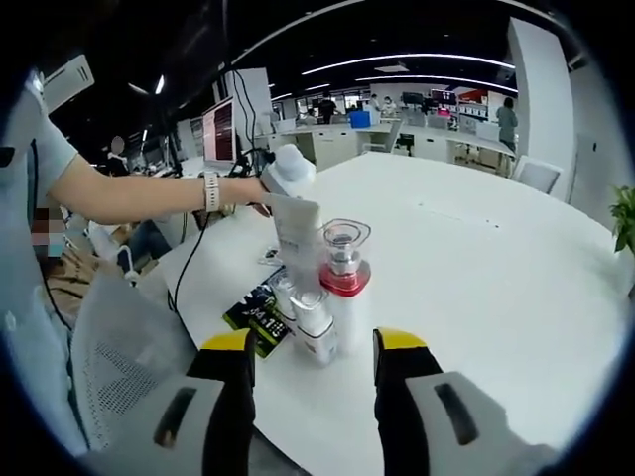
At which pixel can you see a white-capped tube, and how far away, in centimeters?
(298,226), 17.6 centimeters

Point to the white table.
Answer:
(496, 278)

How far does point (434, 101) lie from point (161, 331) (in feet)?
16.915

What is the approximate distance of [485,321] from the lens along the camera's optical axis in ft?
0.688

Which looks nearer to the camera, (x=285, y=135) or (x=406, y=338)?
(x=406, y=338)

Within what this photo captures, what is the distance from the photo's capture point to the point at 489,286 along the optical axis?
0.257 m

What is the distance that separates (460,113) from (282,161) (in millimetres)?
4799

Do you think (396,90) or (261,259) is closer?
(261,259)

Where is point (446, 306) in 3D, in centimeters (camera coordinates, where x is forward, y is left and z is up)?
(25.2, -19.4, -10.1)

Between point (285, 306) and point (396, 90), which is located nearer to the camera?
point (285, 306)

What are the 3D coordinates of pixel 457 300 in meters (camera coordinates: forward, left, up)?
(0.255, -0.217, -0.096)

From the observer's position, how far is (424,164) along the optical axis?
0.863 metres

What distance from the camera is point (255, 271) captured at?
1.275ft

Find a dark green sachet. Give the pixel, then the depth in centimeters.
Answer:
[253, 315], 29.5 centimeters

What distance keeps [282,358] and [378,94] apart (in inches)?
244.49

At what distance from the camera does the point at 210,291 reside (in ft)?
1.164

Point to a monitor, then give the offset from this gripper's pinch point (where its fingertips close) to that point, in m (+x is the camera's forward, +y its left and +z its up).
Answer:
(218, 134), offset (0.493, 0.354, 0.425)

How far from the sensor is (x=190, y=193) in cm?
27.3

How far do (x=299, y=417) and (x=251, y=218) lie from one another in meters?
0.520

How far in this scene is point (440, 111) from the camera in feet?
10.624

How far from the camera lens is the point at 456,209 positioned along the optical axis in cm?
47.4
